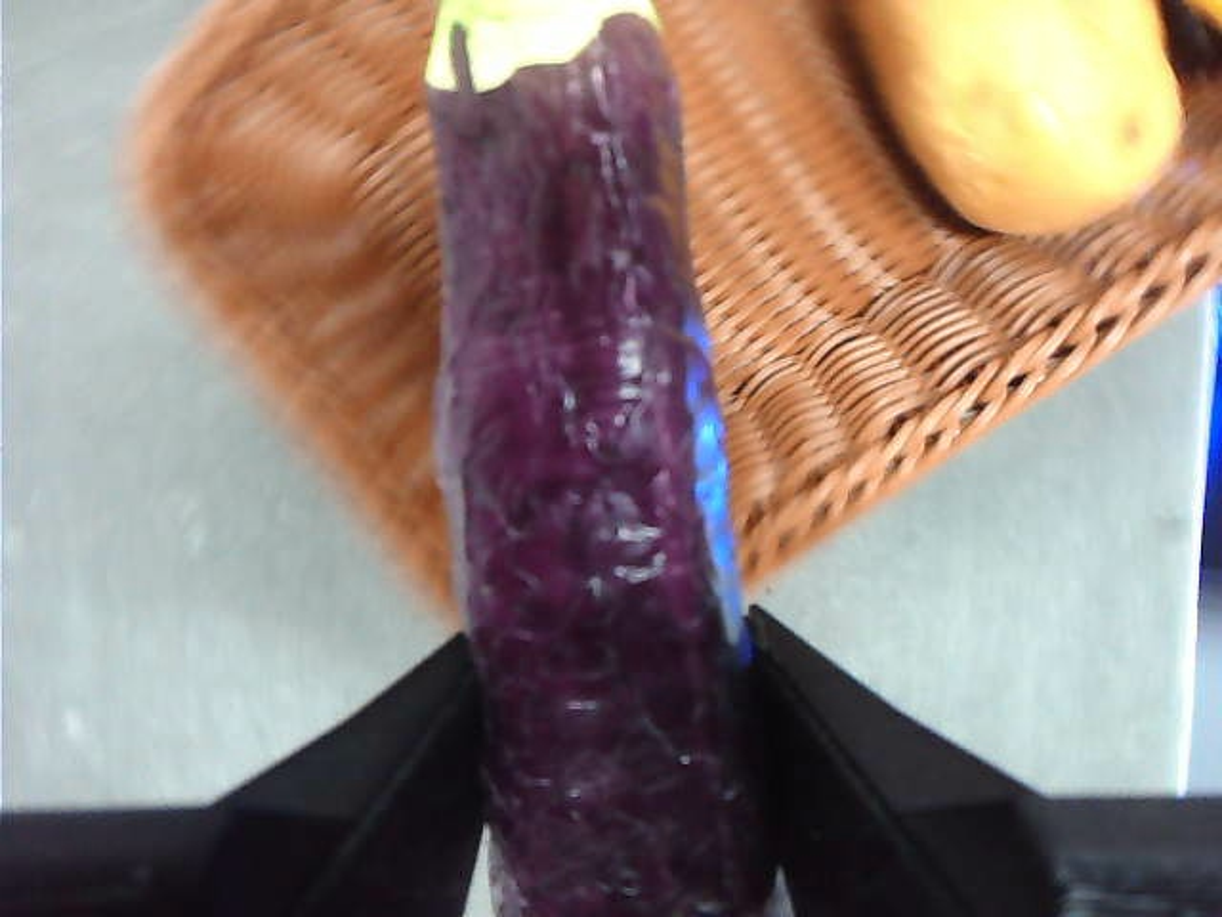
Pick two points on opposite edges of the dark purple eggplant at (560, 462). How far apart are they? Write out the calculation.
Physical size: about 3.3 cm
Edges: (442, 476), (724, 443)
Size in the image = sqrt((724 - 442)^2 + (476 - 443)^2) = 284 px
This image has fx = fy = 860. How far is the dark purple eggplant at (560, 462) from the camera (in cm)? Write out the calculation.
Depth = focal length * physical size / size in the image = 860 * 3.3 / 284 = 10.0 cm
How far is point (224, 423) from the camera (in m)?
0.42
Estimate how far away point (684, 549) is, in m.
0.10
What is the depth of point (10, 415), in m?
0.47
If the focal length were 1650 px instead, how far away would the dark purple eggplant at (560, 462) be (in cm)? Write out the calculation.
Depth = focal length * physical size / size in the image = 1650 * 3.3 / 284 = 19.2 cm
